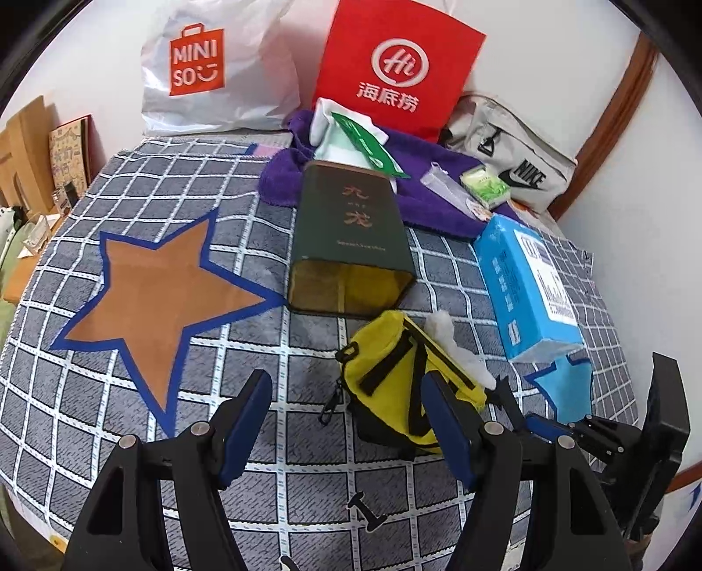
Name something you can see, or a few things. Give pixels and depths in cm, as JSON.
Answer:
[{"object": "crumpled white tissue", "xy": [443, 331], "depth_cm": 20.3}, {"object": "purple towel", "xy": [421, 193], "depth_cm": 33.0}, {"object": "blue tissue pack", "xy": [527, 286], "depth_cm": 21.2}, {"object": "dark green box", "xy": [351, 246], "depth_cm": 16.0}]

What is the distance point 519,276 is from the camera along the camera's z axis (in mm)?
222

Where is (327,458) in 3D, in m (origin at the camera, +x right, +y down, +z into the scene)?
(-0.012, 0.094, 0.147)

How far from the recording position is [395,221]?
18.7cm

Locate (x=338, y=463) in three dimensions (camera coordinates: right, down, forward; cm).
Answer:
(-0.5, 9.8, 14.7)

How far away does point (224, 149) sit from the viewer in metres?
0.29

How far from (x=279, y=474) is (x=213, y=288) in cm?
13.8

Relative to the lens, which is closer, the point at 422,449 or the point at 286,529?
the point at 286,529

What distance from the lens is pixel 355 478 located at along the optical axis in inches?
5.67

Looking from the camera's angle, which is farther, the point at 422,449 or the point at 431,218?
the point at 431,218

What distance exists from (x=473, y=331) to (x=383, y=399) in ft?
0.40

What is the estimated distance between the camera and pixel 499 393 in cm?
20.0

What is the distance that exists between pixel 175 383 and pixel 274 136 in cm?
35.9

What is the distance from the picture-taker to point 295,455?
0.14 meters

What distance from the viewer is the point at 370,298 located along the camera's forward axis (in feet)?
0.62

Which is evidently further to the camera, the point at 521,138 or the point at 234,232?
the point at 521,138

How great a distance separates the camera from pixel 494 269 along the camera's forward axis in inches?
10.29

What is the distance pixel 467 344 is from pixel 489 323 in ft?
0.15
